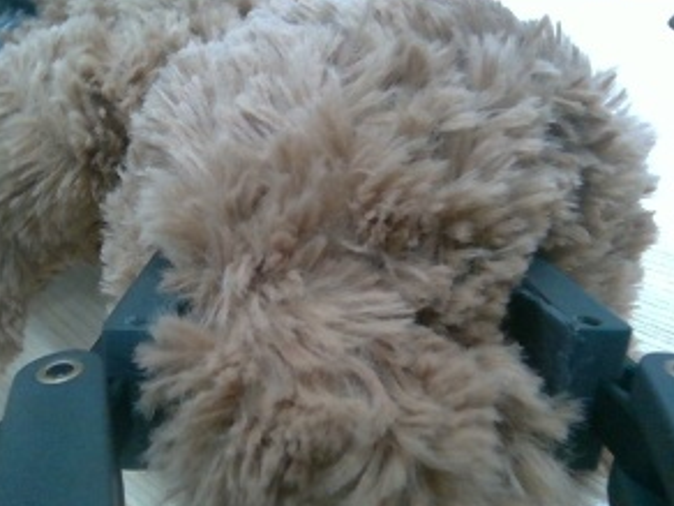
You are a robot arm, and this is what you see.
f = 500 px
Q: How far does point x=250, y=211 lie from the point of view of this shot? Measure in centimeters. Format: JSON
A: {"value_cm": 7}
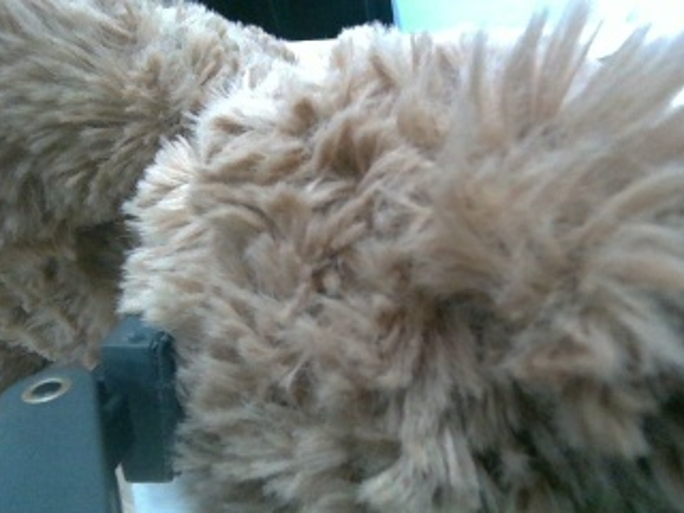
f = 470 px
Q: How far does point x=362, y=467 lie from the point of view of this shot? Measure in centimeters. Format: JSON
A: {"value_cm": 6}
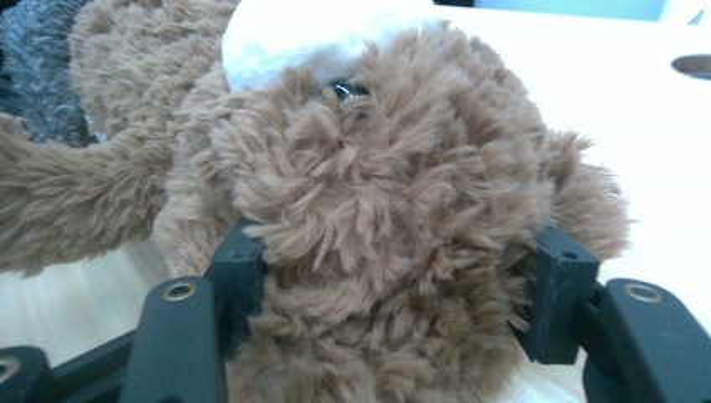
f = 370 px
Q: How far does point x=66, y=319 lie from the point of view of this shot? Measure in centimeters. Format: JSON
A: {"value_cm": 17}
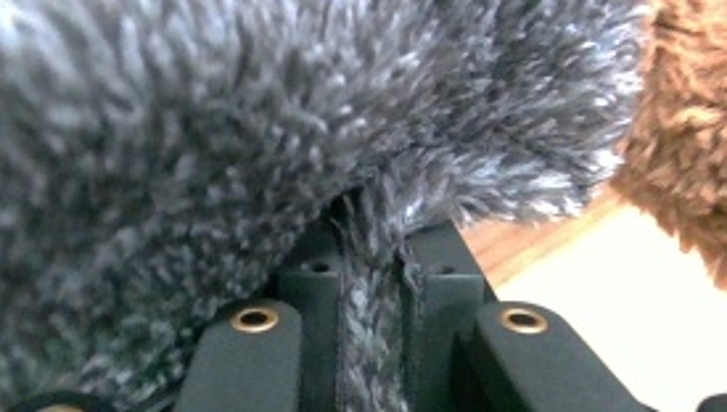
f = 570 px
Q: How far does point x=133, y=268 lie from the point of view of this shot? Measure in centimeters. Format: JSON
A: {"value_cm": 7}
